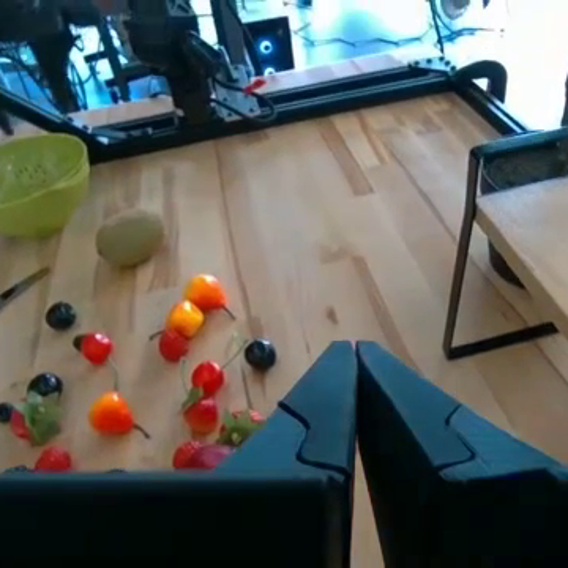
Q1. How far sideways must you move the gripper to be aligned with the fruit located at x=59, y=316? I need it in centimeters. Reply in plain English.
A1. It comes to 23.7 cm to the left.

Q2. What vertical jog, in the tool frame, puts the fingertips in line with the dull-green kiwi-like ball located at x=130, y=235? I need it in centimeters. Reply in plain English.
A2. Go 7.8 cm down.

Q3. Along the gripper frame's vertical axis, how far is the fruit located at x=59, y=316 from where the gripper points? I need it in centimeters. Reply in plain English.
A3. Move the gripper 13.3 cm down.

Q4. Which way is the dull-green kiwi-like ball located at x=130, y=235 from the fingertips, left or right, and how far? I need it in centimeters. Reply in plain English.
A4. Something like 18.9 cm to the left.

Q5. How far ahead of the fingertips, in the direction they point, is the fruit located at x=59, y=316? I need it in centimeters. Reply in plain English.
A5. 31.9 cm from the fingertips.

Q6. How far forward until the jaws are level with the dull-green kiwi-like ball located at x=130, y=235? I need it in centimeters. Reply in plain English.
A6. It's 38.7 cm.

